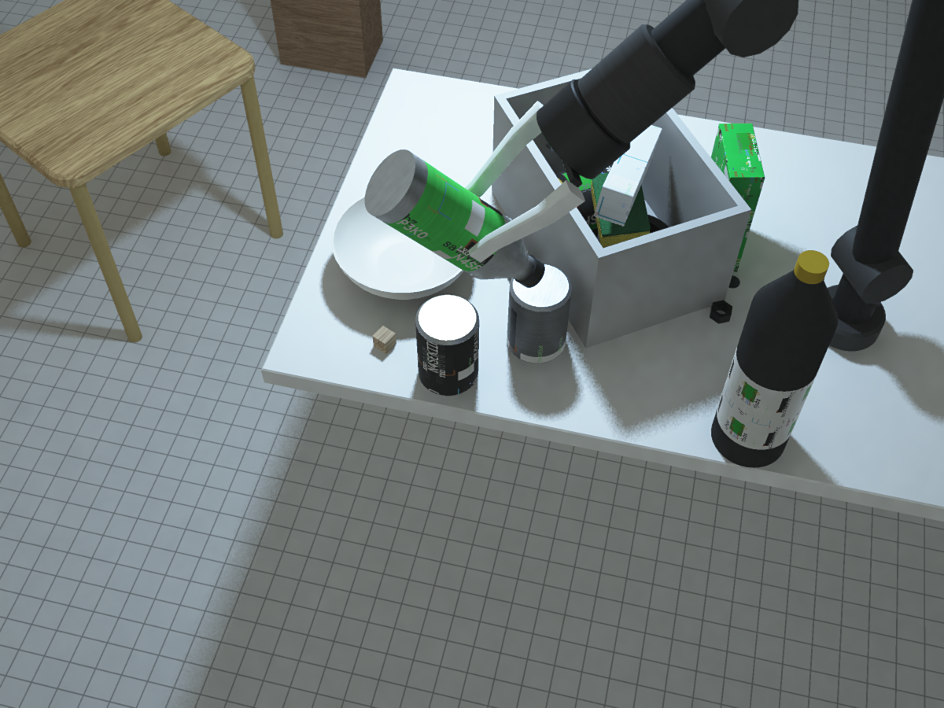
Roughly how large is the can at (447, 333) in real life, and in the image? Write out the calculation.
True size ≈ 12.4 cm
Opposite edges: (447, 295), (447, 395)
Size in the image = 395 − 295 = 100 px
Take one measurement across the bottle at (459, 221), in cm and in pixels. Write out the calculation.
True size ≈ 6.3 cm
Opposite edges: (438, 254), (477, 196)
Size in the image = √((477 − 438)² + (254 − 196)²) = 70 px
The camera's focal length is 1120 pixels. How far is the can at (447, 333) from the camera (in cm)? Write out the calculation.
Distance = focal length × true size / size in the image = 1120 × 12.4 / 100 = 138.9 cm
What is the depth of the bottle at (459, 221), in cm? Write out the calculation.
Distance = focal length × true size / size in the image = 1120 × 6.3 / 70 = 100.8 cm
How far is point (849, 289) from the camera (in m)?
1.353
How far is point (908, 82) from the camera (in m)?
1.080
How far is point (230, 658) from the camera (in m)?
1.854
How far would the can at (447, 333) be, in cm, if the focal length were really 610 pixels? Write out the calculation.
Distance = focal length × true size / size in the image = 610 × 12.4 / 100 = 75.6 cm
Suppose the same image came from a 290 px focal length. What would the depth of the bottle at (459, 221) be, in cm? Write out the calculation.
Distance = focal length × true size / size in the image = 290 × 6.3 / 70 = 26.1 cm
